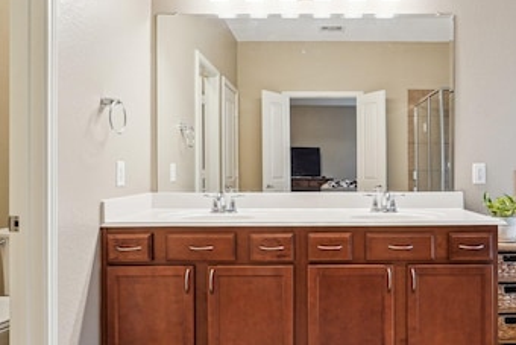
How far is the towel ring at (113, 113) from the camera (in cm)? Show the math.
Edges: (104, 97), (122, 132)
Actual size ≈ 18.4 cm
Size in the image = sqrt((122 - 104)^2 + (132 - 97)^2) = 39 px
Focal length ≈ 510 px
Depth = focal length * actual size / size in the image = 510 * 18.4 / 39 = 240.6 cm
